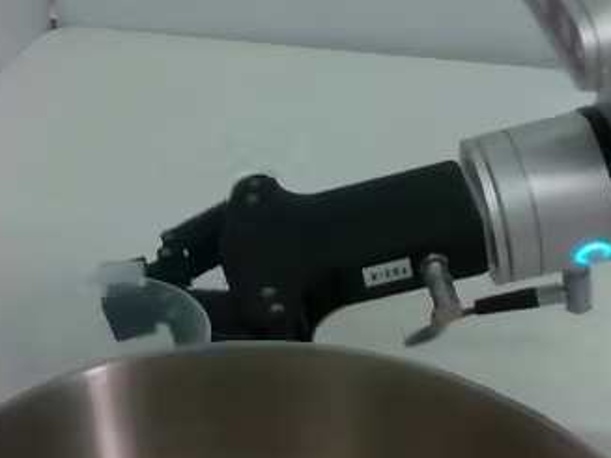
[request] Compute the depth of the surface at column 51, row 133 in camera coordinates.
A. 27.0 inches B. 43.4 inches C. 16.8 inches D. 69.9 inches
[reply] A
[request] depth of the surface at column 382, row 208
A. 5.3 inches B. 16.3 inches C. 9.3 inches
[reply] B
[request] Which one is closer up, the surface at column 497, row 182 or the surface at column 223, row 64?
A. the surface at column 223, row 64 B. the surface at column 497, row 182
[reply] B
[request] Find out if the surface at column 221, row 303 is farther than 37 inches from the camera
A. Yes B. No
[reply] B
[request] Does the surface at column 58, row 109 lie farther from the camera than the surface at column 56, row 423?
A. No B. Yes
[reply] B
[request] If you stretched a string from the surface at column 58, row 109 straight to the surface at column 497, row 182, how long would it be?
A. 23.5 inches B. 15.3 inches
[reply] B
